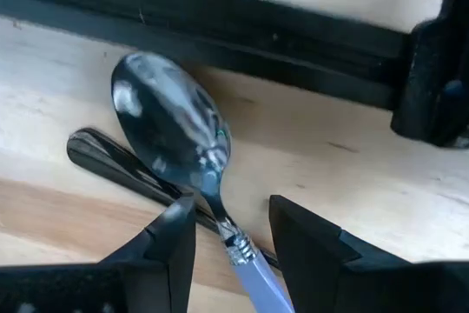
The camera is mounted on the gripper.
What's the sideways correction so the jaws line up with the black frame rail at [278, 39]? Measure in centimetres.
0.8 to the right
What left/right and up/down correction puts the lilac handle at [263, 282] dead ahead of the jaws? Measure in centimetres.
1.0 to the right, 3.3 down
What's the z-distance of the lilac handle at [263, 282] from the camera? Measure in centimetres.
11.5
